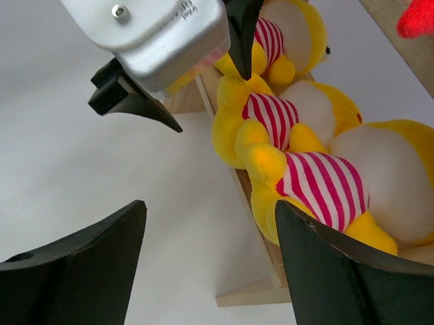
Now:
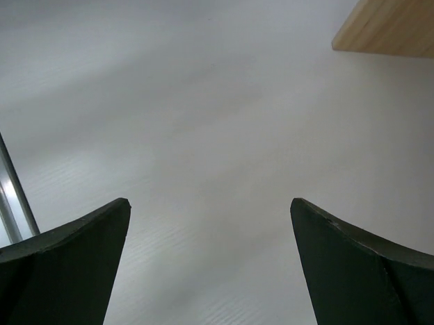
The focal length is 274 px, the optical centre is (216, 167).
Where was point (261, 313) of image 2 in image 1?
[137, 280]
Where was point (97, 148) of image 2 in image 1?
[3, 210]
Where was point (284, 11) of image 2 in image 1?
hidden
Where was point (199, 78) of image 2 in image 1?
[71, 147]
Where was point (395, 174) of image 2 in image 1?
[206, 181]
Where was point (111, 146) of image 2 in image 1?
[14, 205]
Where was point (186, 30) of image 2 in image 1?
[56, 115]
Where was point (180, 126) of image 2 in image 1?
[63, 181]
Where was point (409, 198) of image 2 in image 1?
[215, 193]
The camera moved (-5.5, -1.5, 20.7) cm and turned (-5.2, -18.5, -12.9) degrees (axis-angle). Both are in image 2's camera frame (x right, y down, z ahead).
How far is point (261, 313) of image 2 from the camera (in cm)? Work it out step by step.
Same point in image 1: (137, 280)
Lens distortion: small
With the camera's turn undone = (137, 280) rotated by (5.2, 18.5, 12.9) degrees = (209, 238)
Parallax in y = 238 - 313 = -75 px
Pixels from centre = 238 - 167 = 71 px
Depth = (focal length × move down - pixels from centre × move ahead) / parallax = (274 × (-1.5) - 71 × 20.7) / (-75) = (-411 - 1469.7) / (-75) = -1880.7 / (-75) = 25.1 cm
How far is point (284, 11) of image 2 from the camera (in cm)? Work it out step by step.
Same point in image 1: hidden, so can't triangulate
Depth ≈ 37.0 cm
